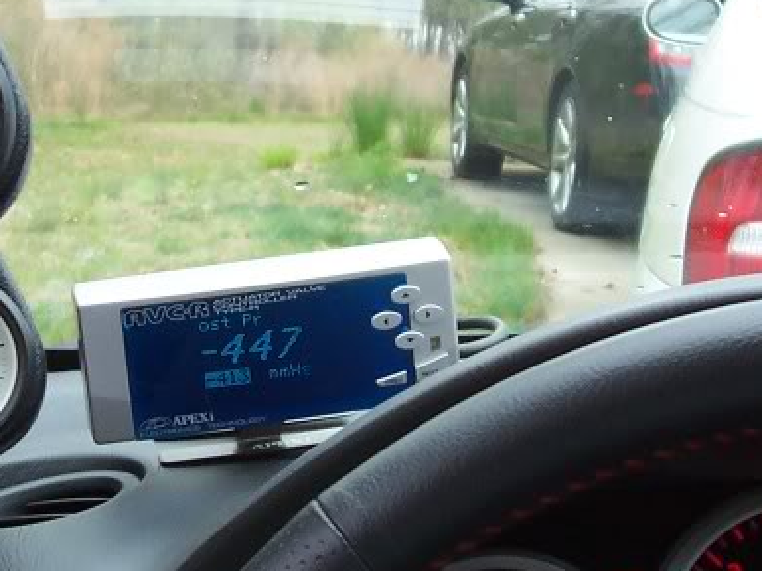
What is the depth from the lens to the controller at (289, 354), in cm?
70.7
